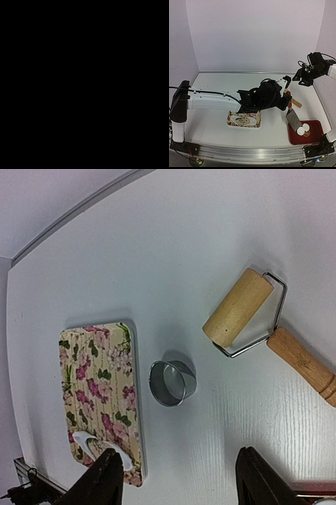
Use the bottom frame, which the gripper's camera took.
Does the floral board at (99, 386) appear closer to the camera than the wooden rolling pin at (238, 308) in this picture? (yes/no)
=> No.
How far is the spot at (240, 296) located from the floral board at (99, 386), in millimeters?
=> About 306 mm.
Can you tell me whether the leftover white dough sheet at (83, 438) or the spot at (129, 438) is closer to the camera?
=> The spot at (129, 438).
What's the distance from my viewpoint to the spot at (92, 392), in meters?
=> About 0.445 m.
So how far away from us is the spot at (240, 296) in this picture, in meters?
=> About 0.256 m.
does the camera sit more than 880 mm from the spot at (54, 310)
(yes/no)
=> No.
